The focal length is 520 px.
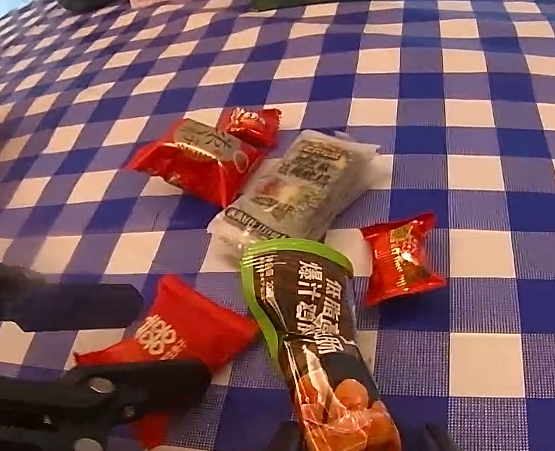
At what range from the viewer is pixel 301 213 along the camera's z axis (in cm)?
22.6

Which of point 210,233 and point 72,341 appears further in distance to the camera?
point 210,233

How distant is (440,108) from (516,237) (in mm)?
108

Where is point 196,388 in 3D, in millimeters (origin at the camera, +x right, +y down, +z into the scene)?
(-29, 56, 177)

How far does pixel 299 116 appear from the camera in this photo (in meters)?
0.316

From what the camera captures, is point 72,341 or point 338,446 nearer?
point 338,446

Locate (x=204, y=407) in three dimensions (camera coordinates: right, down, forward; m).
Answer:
(-0.029, 0.068, 0.192)

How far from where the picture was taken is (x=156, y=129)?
1.125 feet

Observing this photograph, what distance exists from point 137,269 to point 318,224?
0.093m

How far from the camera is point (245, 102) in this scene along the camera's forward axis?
1.115 feet

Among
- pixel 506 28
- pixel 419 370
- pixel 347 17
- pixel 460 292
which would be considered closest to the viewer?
pixel 419 370

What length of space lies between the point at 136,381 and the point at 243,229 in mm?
89

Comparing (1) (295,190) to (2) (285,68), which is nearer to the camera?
(1) (295,190)

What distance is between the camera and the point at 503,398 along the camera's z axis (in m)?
0.167

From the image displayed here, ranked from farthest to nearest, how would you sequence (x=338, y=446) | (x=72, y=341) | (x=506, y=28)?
1. (x=506, y=28)
2. (x=72, y=341)
3. (x=338, y=446)

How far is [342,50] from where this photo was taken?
1.175ft

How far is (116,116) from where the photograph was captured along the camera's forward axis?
14.52 inches

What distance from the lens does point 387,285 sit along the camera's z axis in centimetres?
19.6

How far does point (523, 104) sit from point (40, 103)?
0.382m

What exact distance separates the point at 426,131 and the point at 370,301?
0.414 ft

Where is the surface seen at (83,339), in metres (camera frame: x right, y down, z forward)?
(-0.092, 0.050, 0.231)

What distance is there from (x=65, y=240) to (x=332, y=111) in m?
0.172

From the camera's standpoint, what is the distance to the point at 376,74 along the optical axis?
0.330 metres
